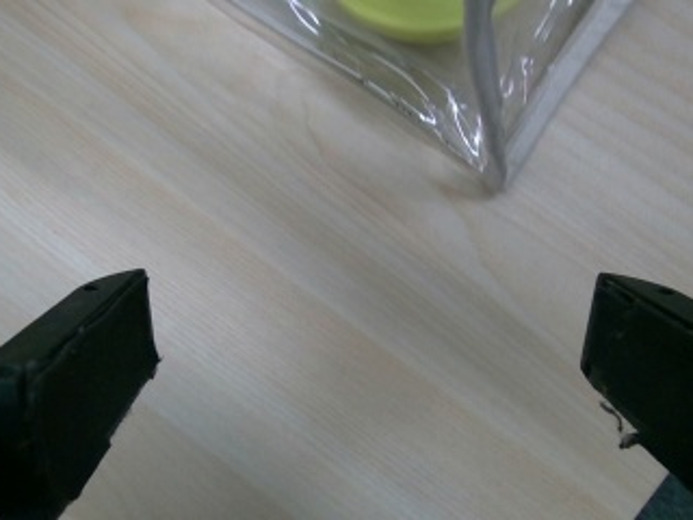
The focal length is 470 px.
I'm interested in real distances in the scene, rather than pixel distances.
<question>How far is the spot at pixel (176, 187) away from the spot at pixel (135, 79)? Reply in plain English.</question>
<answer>It comes to 5.2 centimeters.</answer>
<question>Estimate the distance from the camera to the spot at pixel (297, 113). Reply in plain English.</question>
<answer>I'd say 20.1 centimeters.</answer>
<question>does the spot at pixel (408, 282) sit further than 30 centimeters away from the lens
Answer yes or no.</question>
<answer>No.</answer>
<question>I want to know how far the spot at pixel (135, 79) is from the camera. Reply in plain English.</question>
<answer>About 20.1 centimeters.</answer>
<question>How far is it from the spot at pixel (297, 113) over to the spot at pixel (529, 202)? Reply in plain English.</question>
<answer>Estimated: 10.5 centimeters.</answer>
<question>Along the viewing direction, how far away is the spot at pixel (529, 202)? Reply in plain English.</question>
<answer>Roughly 20.0 centimeters.</answer>
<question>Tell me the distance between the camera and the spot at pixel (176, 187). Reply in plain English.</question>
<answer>Depth: 20.0 centimeters.</answer>
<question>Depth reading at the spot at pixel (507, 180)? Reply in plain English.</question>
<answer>Depth: 20.0 centimeters.</answer>
